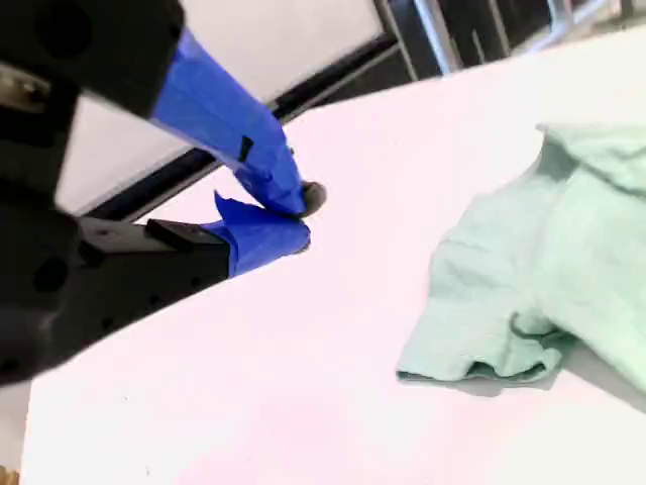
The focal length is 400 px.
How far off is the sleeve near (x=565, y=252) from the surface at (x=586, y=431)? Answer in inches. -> Somewhere around 2.3 inches.
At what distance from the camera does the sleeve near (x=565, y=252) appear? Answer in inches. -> About 5.5 inches.
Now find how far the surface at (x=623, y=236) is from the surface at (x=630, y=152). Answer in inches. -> Close to 1.6 inches.
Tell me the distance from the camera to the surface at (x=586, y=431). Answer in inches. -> About 4.4 inches.
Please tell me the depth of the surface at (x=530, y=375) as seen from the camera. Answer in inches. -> I'd estimate 5.1 inches.
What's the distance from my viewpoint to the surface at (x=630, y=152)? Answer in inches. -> It's roughly 6.0 inches from the lens.
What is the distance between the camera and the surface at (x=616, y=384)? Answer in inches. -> I'd estimate 4.6 inches.
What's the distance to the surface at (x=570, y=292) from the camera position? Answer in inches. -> Looks like 5.1 inches.
